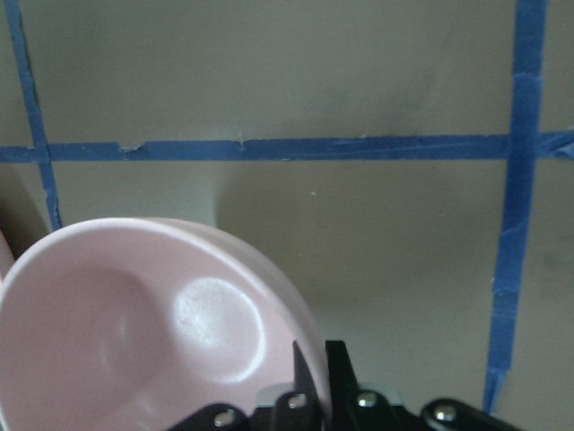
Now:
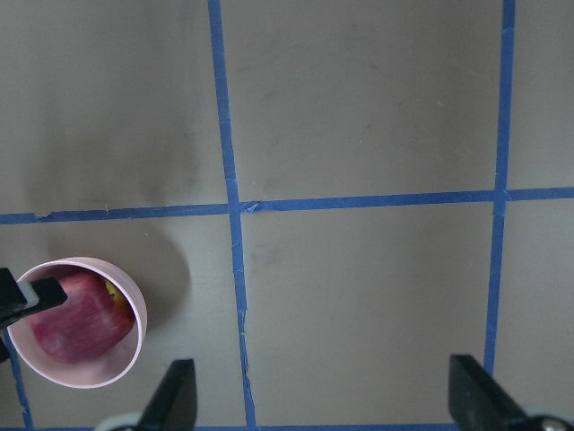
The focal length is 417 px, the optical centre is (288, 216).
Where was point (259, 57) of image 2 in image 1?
out of view
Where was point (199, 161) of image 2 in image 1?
[454, 30]
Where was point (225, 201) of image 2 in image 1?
[505, 131]
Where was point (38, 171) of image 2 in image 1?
[125, 63]
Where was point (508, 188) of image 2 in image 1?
out of view
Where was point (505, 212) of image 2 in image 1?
out of view
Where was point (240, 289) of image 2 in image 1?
[501, 328]
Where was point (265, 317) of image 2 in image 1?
[547, 393]
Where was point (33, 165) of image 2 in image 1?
[118, 51]
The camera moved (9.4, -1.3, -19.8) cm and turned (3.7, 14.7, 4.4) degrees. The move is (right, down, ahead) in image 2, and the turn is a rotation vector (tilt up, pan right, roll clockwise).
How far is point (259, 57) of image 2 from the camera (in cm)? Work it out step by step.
In image 1: out of view, so can't triangulate
Depth ≈ 34.5 cm
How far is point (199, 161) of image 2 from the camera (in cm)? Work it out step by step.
In image 1: (454, 30)
Lens distortion: small
Without the rotation = (454, 30) rotated by (-3.7, -14.7, -4.4) degrees = (325, 64)
Shift in x = 325 - 199 = 126 px
Pixels from centre = 325 - 288 = 37 px
Depth = (focal length * move right - pixels from centre * move ahead) / shift = (417 * 9.4 - 37 * (-19.8)) / 126 = (3919.8 - (-732.6)) / 126 = 4652.4 / 126 = 36.9 cm
